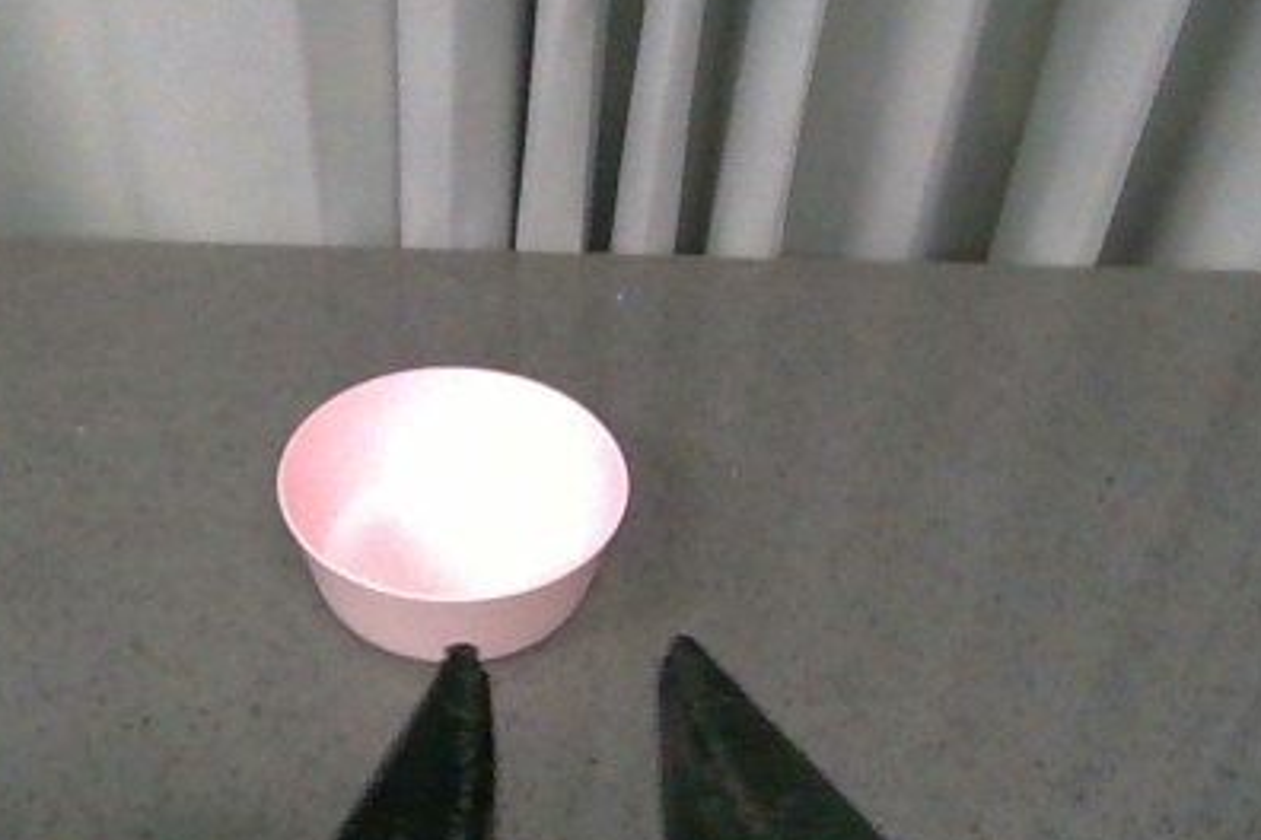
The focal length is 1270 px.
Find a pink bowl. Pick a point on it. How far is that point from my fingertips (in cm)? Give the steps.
Where the fingertips would meet: at (565, 675), depth ≈ 10.0 cm
Pink bowl: at (453, 501), depth ≈ 48.4 cm
Forward = object depth − fingertip depth = 48.4 − 10.0 = 38.4 cm
Right of the fingertips ≈ -1.2 cm
Down from the fingertips ≈ 2.0 cm
Total distance = √(forward² + right² + down²) = √(38.4² + (-1.2)² + 2.0²) = 38.5 cm
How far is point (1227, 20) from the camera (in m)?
0.582
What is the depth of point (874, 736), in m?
0.405
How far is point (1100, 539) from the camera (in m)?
0.484
